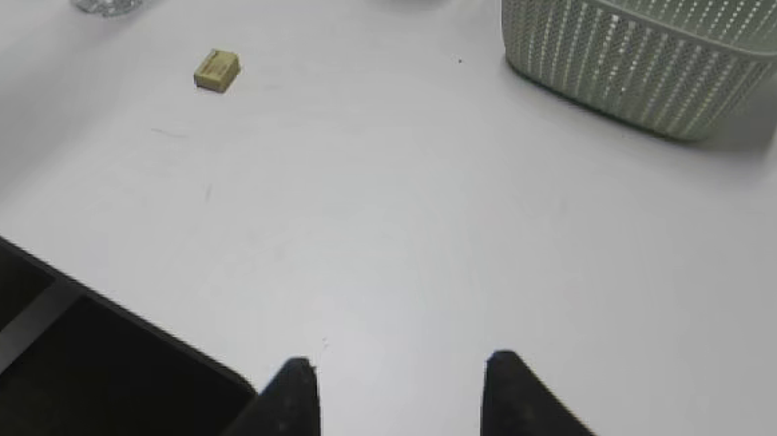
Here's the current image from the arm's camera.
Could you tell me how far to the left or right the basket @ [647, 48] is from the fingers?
Right by 165 millimeters.

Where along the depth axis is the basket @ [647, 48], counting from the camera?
About 429 millimeters.

